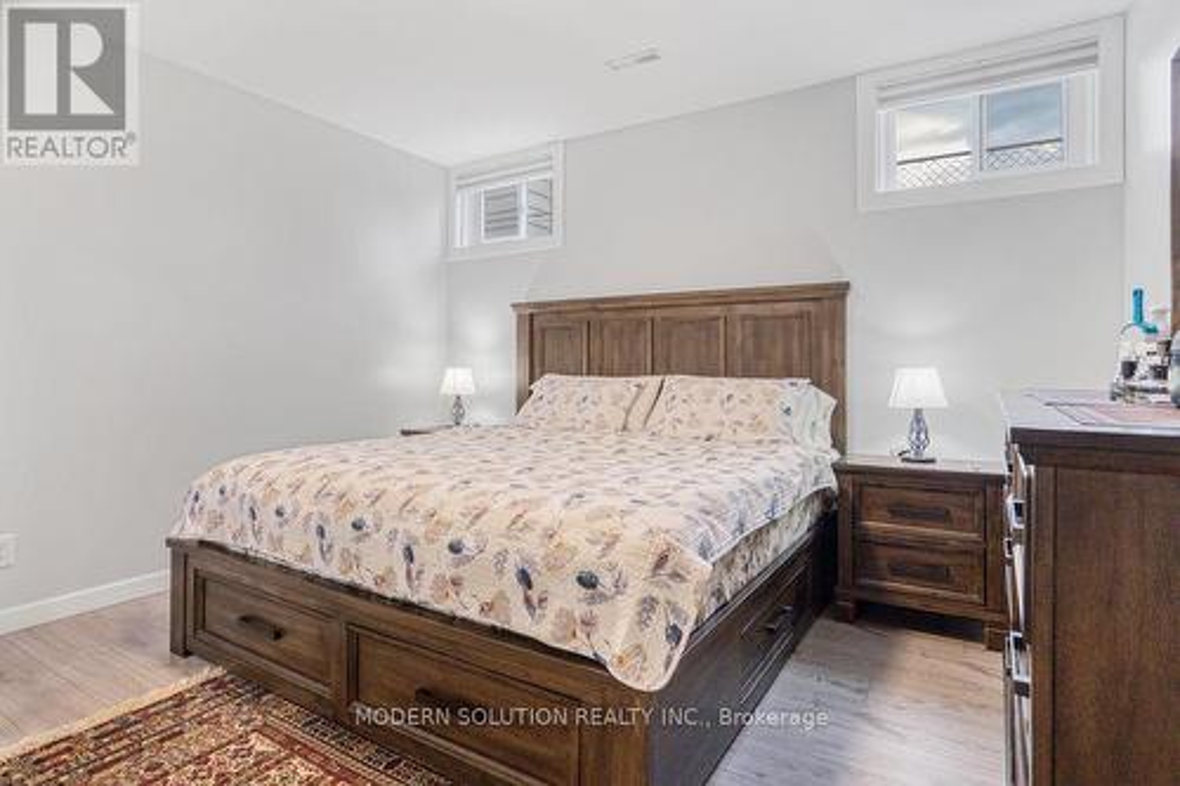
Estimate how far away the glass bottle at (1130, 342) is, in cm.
194.7
